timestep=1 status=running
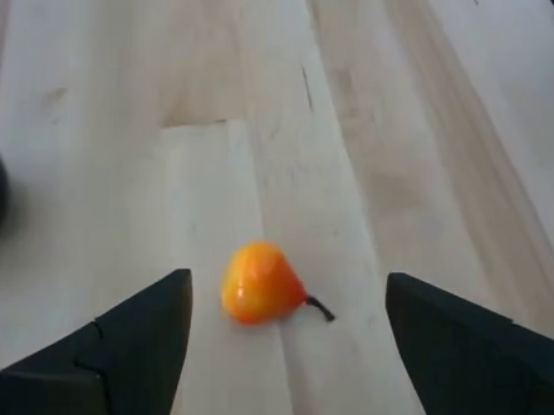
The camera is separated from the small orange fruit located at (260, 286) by 15 cm.
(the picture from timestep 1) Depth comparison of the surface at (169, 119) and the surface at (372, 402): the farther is the surface at (169, 119).
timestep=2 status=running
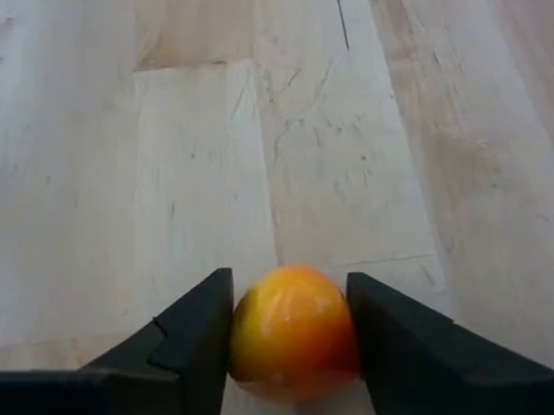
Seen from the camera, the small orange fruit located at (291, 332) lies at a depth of 7 cm.
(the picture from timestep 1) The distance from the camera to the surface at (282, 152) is 20 cm.
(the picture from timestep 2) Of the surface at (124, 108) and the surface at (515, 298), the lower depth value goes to the surface at (515, 298).
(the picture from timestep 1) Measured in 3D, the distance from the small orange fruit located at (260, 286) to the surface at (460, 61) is 17 cm.
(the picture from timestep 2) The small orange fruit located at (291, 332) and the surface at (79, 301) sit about 7 cm from each other.
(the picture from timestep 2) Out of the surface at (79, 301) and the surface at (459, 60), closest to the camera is the surface at (79, 301).
